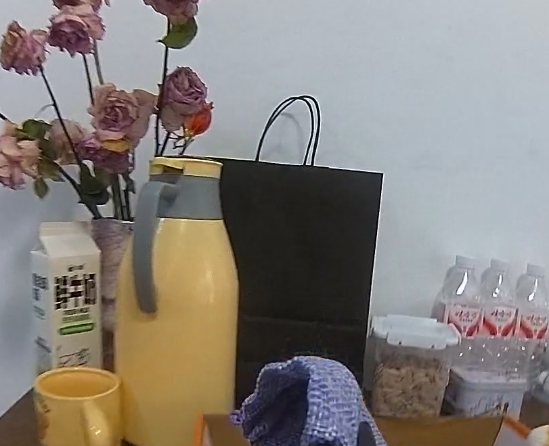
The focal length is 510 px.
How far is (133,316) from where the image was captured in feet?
1.66

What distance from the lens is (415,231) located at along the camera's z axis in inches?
30.01

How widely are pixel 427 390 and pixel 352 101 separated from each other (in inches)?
17.33

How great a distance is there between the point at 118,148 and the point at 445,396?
21.96 inches

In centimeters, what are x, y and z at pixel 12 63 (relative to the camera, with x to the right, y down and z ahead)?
(-32.8, -20.8, 55.1)

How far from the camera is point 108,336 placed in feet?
2.07

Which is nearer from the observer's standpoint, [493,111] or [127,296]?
[127,296]

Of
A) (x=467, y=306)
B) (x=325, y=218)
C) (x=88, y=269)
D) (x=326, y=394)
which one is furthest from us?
(x=467, y=306)

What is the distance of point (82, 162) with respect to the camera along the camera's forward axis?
0.65 metres

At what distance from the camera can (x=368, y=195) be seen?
0.64 metres

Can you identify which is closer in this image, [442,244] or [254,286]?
[254,286]

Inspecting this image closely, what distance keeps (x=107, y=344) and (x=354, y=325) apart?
1.081 feet

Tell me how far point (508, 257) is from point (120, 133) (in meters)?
0.61

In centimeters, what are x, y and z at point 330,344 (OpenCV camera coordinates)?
(7.3, 15.9, 64.6)

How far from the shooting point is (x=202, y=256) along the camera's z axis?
0.52 metres

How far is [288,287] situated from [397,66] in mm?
388

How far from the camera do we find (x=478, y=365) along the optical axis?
701 mm

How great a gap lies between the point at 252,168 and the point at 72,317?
0.29 meters

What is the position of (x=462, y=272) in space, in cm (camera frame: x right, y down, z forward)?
(28.8, 7.1, 73.8)

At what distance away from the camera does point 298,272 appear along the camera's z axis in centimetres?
65.0

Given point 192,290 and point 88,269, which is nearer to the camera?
point 192,290

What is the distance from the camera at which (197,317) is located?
20.12 inches

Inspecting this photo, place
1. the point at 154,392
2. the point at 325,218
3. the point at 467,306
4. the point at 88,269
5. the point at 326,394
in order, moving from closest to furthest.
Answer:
the point at 326,394 < the point at 154,392 < the point at 88,269 < the point at 325,218 < the point at 467,306
